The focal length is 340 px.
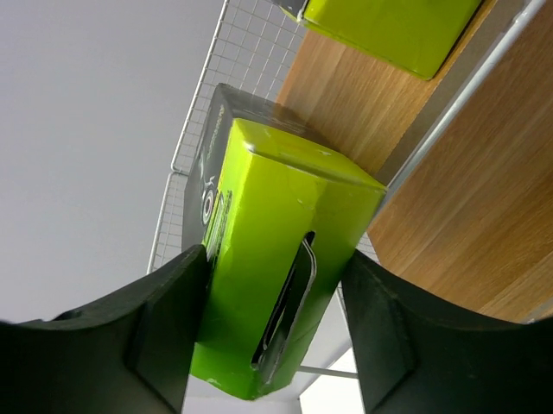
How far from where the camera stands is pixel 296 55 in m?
0.285

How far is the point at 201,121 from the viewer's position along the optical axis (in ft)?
1.053

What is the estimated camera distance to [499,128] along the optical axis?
27.6 centimetres

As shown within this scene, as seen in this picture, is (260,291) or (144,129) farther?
(144,129)

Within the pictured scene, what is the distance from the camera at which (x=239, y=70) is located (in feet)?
0.981

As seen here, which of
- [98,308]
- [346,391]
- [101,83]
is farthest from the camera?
[346,391]

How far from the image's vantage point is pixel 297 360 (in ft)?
0.448

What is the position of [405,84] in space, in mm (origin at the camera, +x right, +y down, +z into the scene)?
(52, -49, 135)

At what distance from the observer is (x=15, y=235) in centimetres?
44.3

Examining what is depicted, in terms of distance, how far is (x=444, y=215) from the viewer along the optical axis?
1.008 feet

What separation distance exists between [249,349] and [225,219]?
0.049m

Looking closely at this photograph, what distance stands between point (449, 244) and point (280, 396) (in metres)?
0.781

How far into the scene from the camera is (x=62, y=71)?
1.072 feet

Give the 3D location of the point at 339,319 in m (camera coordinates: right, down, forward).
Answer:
(0.129, 0.228, 0.678)

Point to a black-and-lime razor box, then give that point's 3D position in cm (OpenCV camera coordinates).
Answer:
(285, 216), at (0.3, 0.3, 10.7)

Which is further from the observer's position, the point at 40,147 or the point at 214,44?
the point at 40,147

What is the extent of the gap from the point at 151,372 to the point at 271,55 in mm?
271
